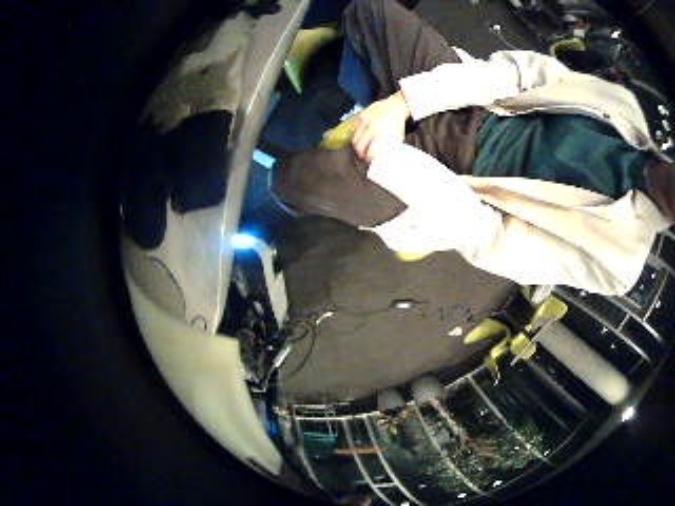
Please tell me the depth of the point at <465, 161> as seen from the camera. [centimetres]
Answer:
Around 30.2 cm.
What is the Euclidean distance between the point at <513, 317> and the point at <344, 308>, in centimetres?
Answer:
Around 254.4 cm.
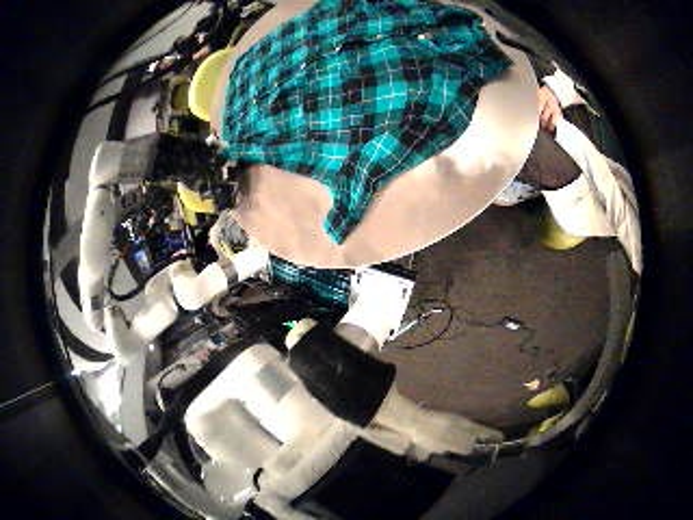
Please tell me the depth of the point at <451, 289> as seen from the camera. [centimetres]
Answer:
Around 90.9 cm.
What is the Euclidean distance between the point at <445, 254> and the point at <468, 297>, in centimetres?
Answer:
Around 34.0 cm.
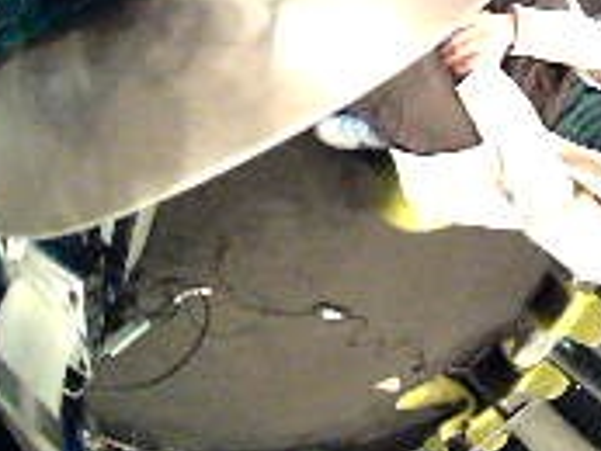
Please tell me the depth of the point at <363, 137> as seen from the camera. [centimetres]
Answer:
Around 67.9 cm.
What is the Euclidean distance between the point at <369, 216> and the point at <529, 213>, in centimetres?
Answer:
Around 74.6 cm.
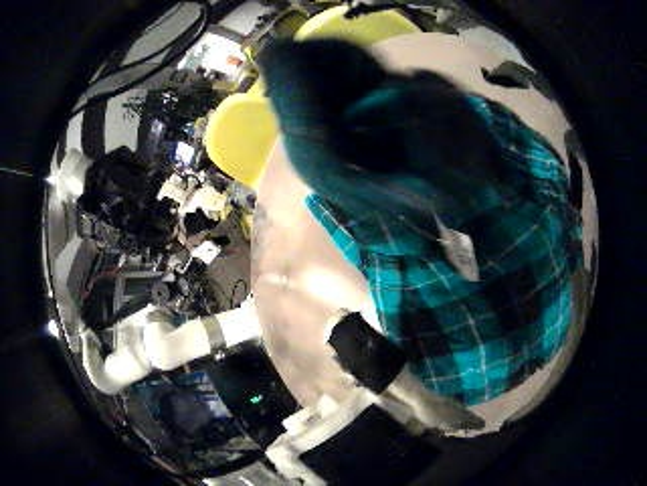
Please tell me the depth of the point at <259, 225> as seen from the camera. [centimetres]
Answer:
Around 29.5 cm.
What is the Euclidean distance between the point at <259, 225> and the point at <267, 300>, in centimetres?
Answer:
Around 15.0 cm.
